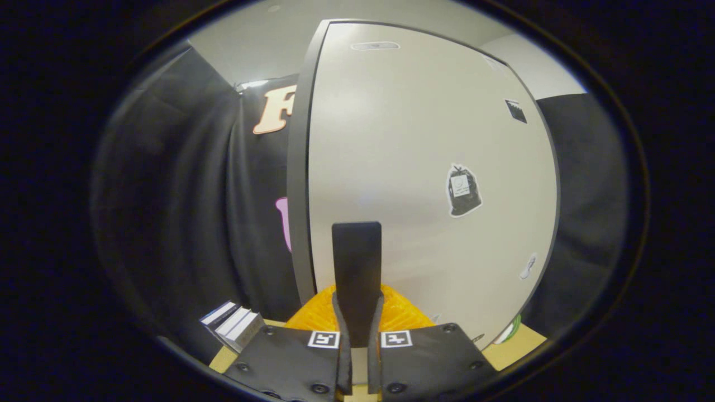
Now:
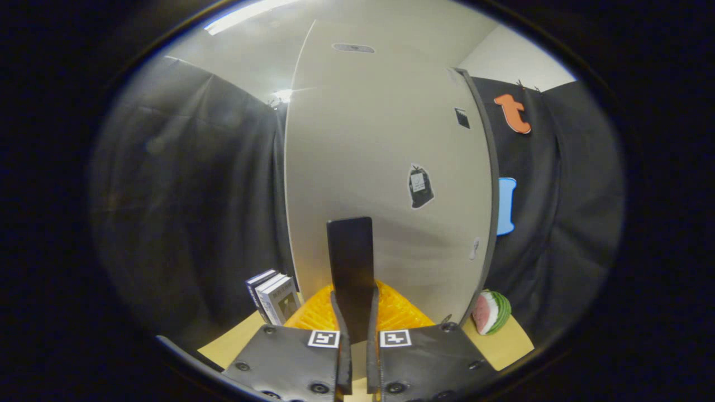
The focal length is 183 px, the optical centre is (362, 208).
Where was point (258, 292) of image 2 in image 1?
[220, 335]
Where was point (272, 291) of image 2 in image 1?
[239, 336]
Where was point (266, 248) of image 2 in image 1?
[219, 265]
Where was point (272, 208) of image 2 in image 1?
[223, 213]
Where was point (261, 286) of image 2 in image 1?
[222, 327]
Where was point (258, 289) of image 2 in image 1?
[219, 332]
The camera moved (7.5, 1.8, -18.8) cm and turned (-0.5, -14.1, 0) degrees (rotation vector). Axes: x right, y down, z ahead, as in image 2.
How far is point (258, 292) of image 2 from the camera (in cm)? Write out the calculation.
Match in image 1: (220, 335)
Lens distortion: too large to triangulate
Estimated depth ≈ 47.1 cm
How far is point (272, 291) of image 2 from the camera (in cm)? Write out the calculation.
Match in image 1: (239, 336)
Lens distortion: too large to triangulate
Estimated depth ≈ 48.6 cm
